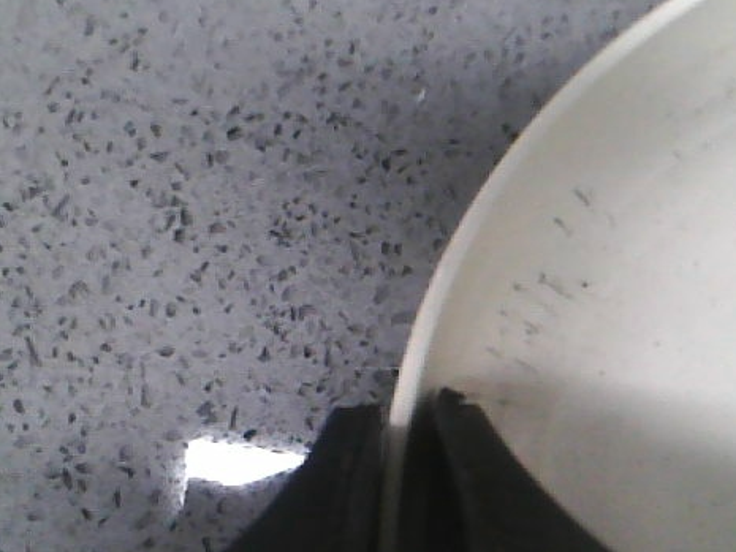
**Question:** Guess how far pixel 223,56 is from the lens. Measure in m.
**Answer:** approximately 0.150 m

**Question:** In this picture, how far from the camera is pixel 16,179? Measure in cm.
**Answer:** approximately 15.4 cm

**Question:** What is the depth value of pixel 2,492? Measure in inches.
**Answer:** approximately 5.9 in

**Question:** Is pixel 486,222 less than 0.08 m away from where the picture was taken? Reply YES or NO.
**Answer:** NO

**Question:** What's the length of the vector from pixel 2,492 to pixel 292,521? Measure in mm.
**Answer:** approximately 89 mm

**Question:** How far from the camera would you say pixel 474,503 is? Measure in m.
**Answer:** approximately 0.087 m

